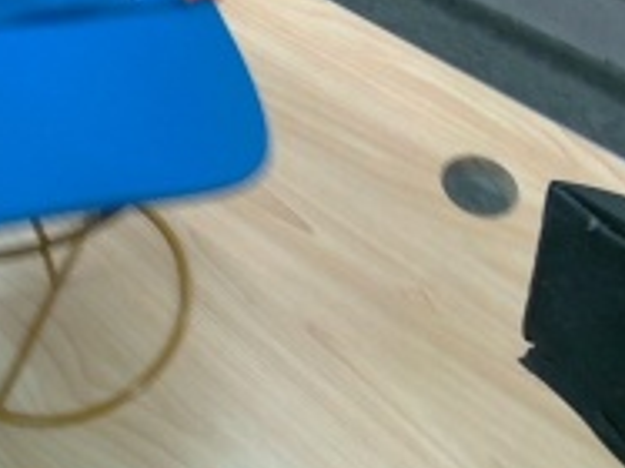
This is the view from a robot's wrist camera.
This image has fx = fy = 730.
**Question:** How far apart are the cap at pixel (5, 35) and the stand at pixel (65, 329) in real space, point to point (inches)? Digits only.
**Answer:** 9.7

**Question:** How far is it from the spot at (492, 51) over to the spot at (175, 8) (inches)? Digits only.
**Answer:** 52.6

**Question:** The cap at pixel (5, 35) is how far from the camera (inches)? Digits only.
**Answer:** 7.2

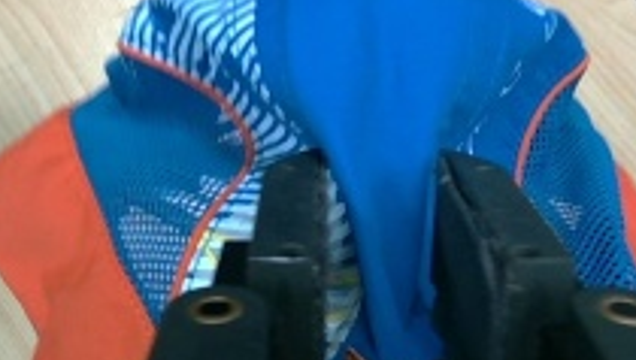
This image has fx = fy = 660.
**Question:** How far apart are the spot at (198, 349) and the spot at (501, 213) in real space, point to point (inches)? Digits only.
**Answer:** 1.7

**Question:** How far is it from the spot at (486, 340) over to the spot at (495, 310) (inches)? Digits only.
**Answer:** 0.2

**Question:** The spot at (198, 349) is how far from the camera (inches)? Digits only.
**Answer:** 2.5

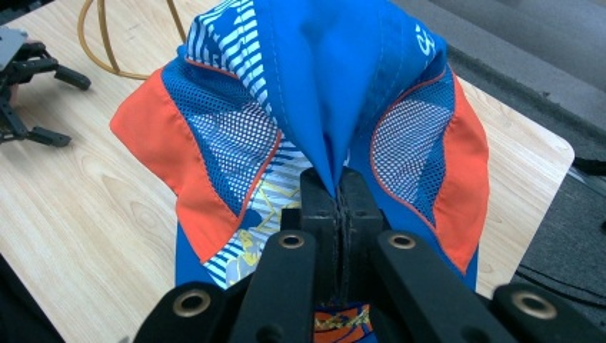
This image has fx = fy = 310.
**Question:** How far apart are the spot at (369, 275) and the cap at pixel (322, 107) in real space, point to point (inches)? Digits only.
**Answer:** 2.1

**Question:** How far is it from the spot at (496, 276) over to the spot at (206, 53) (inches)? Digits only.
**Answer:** 15.2

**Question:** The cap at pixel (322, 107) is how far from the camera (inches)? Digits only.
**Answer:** 3.9

